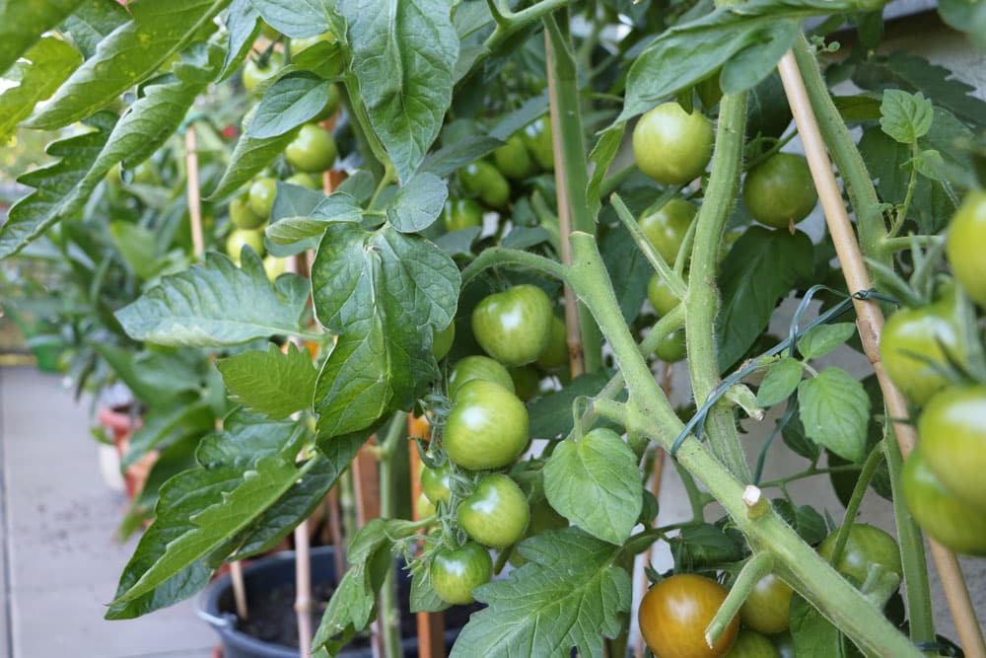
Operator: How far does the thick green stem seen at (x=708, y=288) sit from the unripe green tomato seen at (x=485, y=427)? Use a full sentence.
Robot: The unripe green tomato seen at (x=485, y=427) and the thick green stem seen at (x=708, y=288) are 117 millimeters apart.
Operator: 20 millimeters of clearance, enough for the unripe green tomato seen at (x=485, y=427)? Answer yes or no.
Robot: no
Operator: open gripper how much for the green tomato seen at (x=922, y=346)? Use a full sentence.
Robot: The width across the green tomato seen at (x=922, y=346) works out to 36 millimeters.
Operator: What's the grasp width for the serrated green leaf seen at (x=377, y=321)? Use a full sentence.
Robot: A grasp on the serrated green leaf seen at (x=377, y=321) requires a jaw opening of about 56 millimeters.
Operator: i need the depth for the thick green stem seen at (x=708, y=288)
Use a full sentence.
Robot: The depth of the thick green stem seen at (x=708, y=288) is 574 millimeters.
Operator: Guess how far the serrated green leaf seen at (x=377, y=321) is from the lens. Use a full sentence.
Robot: From the viewpoint of this photo, the serrated green leaf seen at (x=377, y=321) is 560 millimeters away.
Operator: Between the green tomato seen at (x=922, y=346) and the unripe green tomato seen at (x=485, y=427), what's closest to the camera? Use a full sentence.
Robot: In the depth comparison of the green tomato seen at (x=922, y=346) and the unripe green tomato seen at (x=485, y=427), the closer one is the green tomato.
